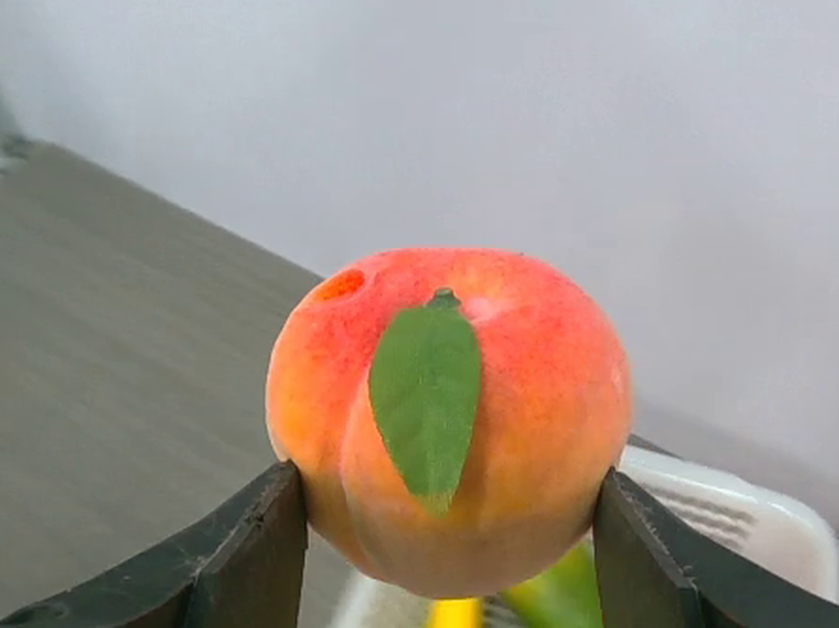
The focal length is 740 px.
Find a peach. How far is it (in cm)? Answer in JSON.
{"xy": [555, 399], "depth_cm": 12.5}
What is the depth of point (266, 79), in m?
0.552
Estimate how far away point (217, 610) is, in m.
0.086
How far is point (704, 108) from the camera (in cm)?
37.5
